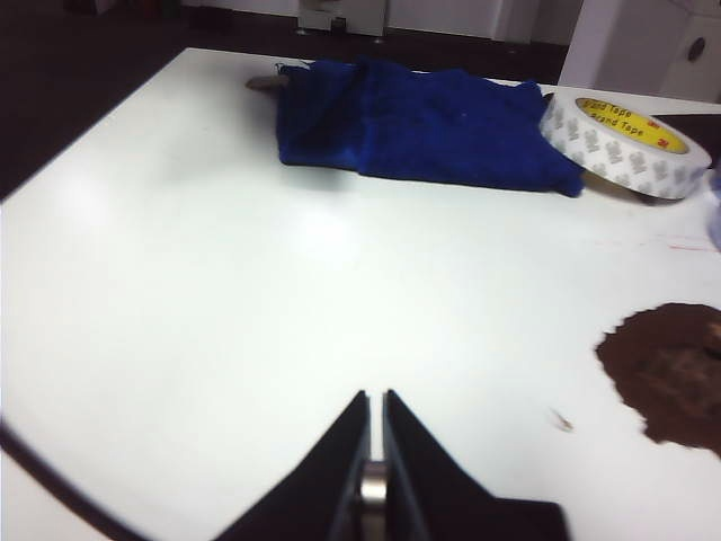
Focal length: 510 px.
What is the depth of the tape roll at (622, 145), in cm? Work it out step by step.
Physical size ≈ 10.9 cm
Edges: (544, 114), (700, 176)
Size in the image = √((700 − 544)² + (176 − 114)²) = 168 px
Depth = focal length × physical size / size in the image = 510 × 10.9 / 168 = 33.1 cm
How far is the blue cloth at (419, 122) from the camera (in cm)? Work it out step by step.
Physical size ≈ 19.9 cm
Edges: (278, 106), (542, 137)
Size in the image = √((542 − 278)² + (137 − 106)²) = 266 px
Depth = focal length × physical size / size in the image = 510 × 19.9 / 266 = 38.2 cm
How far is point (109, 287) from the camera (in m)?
0.23
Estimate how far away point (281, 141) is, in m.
0.35
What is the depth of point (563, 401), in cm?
20.9
